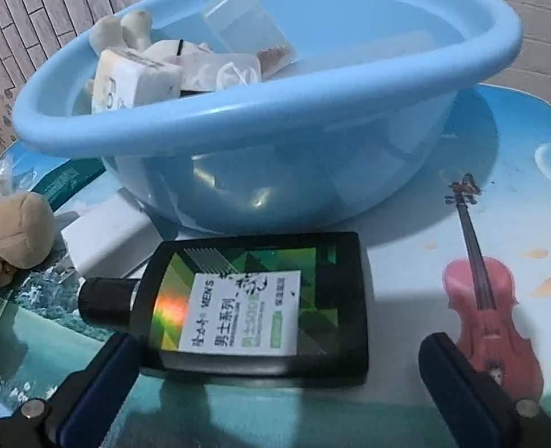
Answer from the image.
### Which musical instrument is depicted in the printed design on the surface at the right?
The printed design depicts a reddish instrument resembling a violin.

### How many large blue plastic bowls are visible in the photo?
There is one large blue plastic bowl visible.

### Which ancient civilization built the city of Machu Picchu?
The Inca civilization built Machu Picchu in the fifteenth century.

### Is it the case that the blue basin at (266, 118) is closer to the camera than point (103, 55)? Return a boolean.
True

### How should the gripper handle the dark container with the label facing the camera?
It should close its fingers gently around the sides of the container and lift it steadily, keeping it clear of the rim above.

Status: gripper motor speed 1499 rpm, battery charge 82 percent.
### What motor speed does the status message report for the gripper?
The status message reports a gripper motor speed of 1499 rpm.

